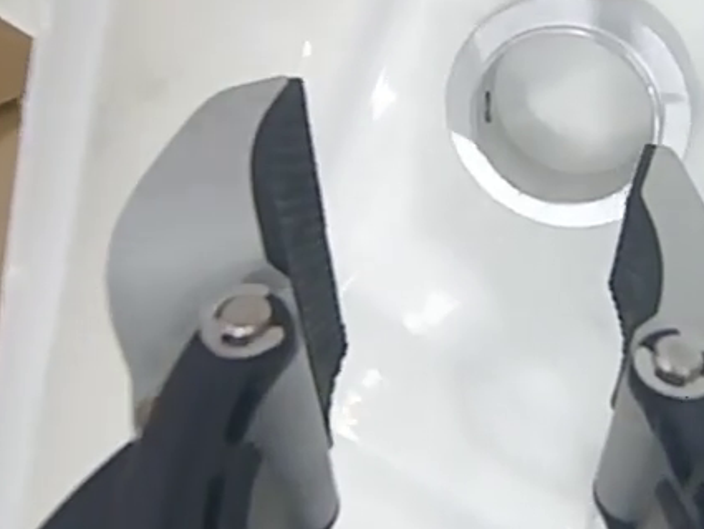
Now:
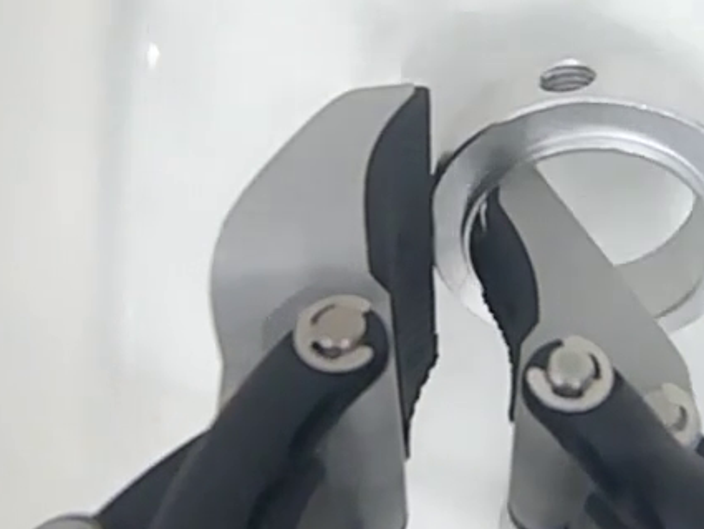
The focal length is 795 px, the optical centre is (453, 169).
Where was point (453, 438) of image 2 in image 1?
[564, 402]
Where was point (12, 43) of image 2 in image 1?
out of view
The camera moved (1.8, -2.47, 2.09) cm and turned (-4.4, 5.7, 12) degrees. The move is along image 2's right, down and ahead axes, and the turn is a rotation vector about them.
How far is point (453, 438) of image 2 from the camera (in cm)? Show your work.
Match in image 1: (564, 402)
Lens distortion: small
Corrected for the turn = (564, 402) rotated by (4.4, -5.7, -12) degrees = (522, 316)
Parallax in y = 316 - 438 = -122 px
Pixels from centre = 316 - 169 = 147 px
Depth = (focal length × move down - pixels from centre × move ahead) / parallax = (795 × (-2.47) - 147 × 2.09) / (-122) = (-1963.65 - 307.23) / (-122) = -2270.88 / (-122) = 18.6 cm
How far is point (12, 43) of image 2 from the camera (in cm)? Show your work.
Match in image 1: out of view, so can't triangulate
Estimated depth ≈ 14.6 cm
